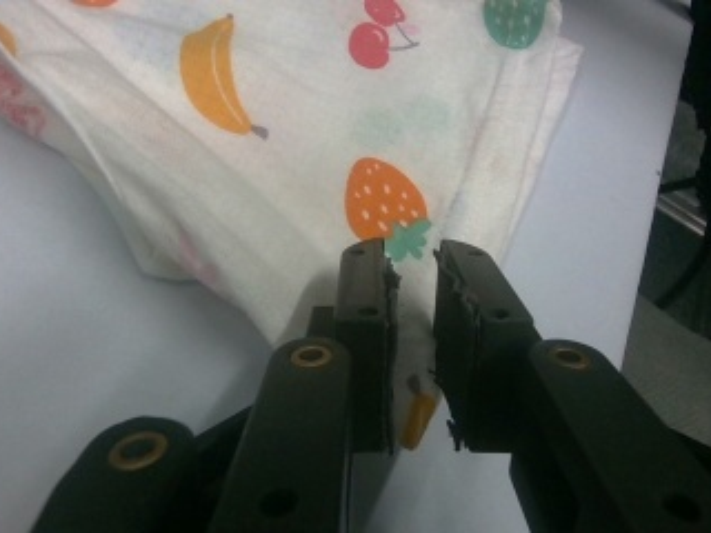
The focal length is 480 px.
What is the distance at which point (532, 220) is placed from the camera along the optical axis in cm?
14.1

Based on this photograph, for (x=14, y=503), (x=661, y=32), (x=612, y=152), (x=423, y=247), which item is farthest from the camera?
(x=661, y=32)

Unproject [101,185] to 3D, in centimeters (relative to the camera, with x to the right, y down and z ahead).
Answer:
(-5.0, -1.6, 9.5)

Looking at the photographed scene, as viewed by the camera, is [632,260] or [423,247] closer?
[423,247]

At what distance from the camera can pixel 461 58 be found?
0.153 metres

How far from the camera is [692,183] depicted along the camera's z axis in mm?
994

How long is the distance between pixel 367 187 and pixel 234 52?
0.160ft

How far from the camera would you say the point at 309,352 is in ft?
0.237

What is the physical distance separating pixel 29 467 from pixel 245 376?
0.134ft

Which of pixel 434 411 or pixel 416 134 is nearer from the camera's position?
pixel 434 411

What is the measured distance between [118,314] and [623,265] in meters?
0.136

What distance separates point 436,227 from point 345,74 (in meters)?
0.053

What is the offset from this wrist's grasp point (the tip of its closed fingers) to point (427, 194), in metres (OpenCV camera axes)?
(0.006, -0.026, 0.010)

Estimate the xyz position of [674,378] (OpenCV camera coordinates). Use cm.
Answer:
(13.5, 4.7, 19.9)

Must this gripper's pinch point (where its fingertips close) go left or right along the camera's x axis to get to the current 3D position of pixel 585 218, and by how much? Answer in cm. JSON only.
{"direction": "right", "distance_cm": 5.9}

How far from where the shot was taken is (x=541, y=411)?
6.4 cm

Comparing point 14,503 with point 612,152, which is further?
point 612,152

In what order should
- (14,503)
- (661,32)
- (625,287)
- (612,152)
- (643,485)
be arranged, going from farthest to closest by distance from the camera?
1. (661,32)
2. (612,152)
3. (625,287)
4. (14,503)
5. (643,485)

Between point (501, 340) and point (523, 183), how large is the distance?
0.278 feet

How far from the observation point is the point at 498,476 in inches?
4.17

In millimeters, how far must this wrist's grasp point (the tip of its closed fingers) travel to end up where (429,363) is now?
20

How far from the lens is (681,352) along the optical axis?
8.22 inches

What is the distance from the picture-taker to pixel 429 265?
11.1 centimetres

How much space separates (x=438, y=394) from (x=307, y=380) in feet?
0.126

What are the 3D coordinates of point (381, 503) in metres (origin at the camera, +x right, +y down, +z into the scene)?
(0.005, 0.049, 0.099)

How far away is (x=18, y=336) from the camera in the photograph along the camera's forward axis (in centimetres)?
9.8

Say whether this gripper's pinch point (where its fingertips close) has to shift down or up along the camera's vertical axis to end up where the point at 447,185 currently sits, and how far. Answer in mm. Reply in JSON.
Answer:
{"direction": "up", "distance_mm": 29}
